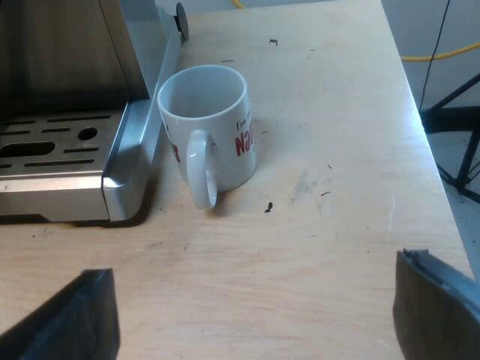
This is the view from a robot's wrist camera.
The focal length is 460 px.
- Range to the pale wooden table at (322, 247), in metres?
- The pale wooden table at (322, 247) sits about 0.400 metres away.
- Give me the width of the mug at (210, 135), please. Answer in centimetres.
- That'd be about 7.6 centimetres.
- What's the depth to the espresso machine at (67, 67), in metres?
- 0.461 metres.
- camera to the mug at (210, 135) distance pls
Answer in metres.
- I'd estimate 0.398 metres.
